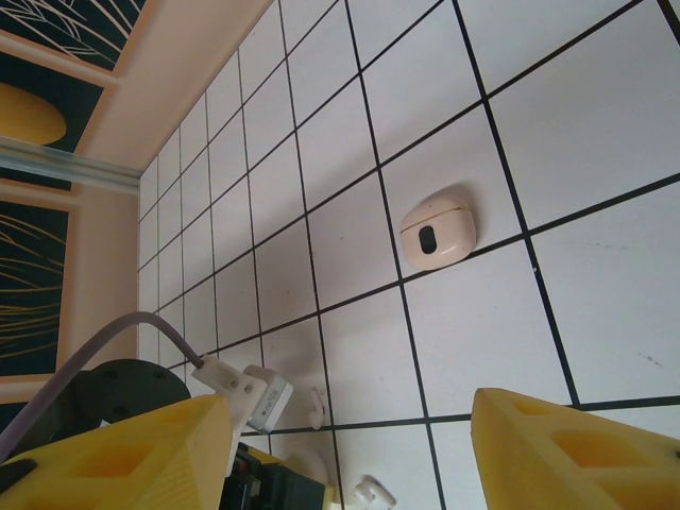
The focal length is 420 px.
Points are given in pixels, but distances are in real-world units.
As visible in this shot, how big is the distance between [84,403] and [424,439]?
214 mm

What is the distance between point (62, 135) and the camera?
767 mm

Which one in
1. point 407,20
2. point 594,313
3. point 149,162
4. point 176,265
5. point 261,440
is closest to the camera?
point 594,313

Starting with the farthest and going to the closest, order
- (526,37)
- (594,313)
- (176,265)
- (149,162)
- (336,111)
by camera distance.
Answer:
(149,162), (176,265), (336,111), (526,37), (594,313)

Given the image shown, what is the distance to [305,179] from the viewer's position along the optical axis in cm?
42.6

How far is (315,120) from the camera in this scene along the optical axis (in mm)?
427

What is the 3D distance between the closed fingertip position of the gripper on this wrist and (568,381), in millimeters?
183

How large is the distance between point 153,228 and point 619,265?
0.72 meters

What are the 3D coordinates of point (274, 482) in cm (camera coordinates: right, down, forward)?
(-4.6, 15.6, 29.2)

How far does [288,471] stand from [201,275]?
342mm

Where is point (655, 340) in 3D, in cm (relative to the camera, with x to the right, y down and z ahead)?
(15.2, 3.9, 20.0)

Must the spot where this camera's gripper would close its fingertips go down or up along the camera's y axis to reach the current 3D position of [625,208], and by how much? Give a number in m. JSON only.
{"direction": "up", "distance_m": 0.061}

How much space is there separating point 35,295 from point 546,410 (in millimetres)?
875

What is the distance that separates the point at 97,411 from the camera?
23.5 centimetres

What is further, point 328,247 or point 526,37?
point 328,247

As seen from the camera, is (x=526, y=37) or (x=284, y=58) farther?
(x=284, y=58)

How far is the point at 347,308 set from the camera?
360 mm

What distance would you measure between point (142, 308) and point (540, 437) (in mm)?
786

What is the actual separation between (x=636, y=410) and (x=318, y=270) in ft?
0.86

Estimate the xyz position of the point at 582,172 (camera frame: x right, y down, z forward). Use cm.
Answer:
(13.6, -4.9, 23.3)

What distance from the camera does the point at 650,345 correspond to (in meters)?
0.20

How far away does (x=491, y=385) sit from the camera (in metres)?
0.26

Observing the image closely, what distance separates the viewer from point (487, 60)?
0.29 metres

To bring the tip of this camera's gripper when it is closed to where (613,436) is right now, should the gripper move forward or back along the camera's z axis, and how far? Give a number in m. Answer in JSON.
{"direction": "back", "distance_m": 0.025}

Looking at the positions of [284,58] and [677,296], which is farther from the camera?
[284,58]

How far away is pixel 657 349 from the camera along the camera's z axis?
0.654 ft

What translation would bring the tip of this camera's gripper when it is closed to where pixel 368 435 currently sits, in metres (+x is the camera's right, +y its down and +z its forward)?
(0.020, 0.103, 0.233)
